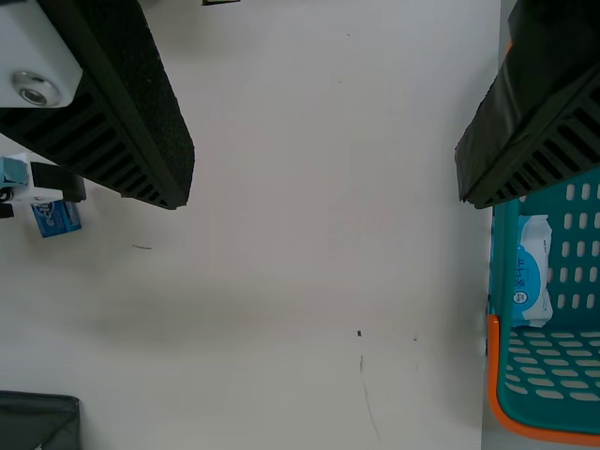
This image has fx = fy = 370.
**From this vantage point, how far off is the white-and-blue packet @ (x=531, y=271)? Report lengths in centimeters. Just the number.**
44.4

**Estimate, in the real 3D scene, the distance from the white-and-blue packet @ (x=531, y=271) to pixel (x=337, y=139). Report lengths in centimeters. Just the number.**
29.6

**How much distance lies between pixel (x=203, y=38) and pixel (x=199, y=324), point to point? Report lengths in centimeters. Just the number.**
30.2

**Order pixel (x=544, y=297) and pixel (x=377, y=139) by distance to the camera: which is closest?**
pixel (x=377, y=139)

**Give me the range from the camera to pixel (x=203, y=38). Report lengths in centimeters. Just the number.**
35.5

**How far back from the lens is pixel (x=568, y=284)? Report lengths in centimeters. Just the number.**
48.3

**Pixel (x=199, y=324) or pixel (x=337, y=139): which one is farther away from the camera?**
pixel (x=199, y=324)

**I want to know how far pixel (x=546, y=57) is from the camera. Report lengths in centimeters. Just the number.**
7.0

